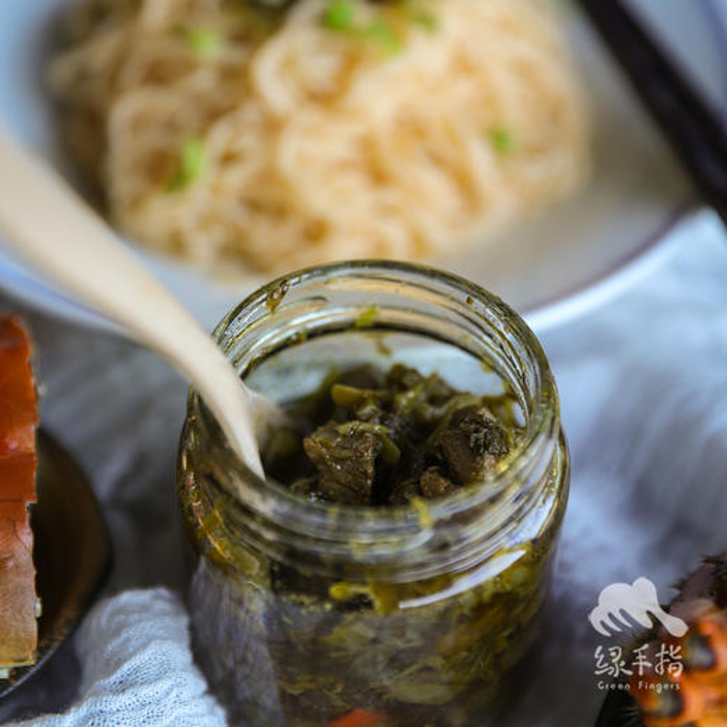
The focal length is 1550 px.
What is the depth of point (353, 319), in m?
0.31
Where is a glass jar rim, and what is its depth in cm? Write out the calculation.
Pixel: (413, 512)
Edge pixels: (236, 487), (547, 361)
Size in pixels = sqrt((547 - 236)^2 + (487 - 361)^2) = 336 px
Actual size: about 5.6 cm
Depth = focal length * actual size / size in pixels = 1550 * 5.6 / 336 = 25.8 cm
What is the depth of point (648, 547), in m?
0.34
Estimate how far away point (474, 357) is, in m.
0.31
